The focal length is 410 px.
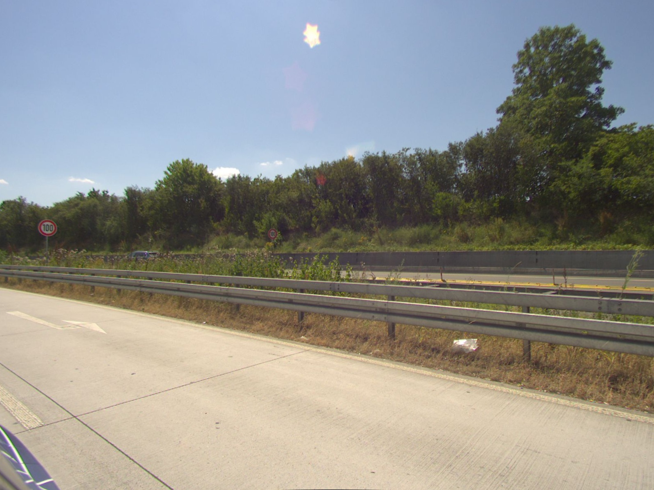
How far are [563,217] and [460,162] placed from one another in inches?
290

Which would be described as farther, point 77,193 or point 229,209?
point 77,193

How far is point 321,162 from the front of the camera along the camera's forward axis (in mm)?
31941

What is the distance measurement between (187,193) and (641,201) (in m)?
34.8

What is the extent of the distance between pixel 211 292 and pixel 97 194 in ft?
184

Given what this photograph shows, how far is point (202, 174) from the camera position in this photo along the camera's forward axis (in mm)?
40961

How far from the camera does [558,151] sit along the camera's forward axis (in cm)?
2255

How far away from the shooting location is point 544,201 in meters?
21.4

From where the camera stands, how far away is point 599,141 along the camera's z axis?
19.3 m

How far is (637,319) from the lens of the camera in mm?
5154

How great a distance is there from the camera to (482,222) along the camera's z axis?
74.1 feet

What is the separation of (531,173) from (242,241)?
866 inches

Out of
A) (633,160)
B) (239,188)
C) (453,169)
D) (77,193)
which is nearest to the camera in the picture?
(633,160)

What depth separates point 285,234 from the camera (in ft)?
106

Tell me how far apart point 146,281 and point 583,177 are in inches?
790

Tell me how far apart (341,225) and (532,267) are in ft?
44.7

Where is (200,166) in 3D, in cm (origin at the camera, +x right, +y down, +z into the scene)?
(-1345, -820, 4383)

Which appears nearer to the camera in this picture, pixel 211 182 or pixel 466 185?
pixel 466 185

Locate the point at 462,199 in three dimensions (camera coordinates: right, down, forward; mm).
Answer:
(8238, -2700, 24522)

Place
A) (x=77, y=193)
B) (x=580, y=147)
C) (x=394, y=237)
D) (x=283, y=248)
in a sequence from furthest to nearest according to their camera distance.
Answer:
(x=77, y=193)
(x=283, y=248)
(x=394, y=237)
(x=580, y=147)

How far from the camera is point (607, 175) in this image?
18.6 metres

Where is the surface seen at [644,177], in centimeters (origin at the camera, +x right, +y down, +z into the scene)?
(1363, -284, 1721)

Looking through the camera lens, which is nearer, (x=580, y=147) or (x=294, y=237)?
(x=580, y=147)
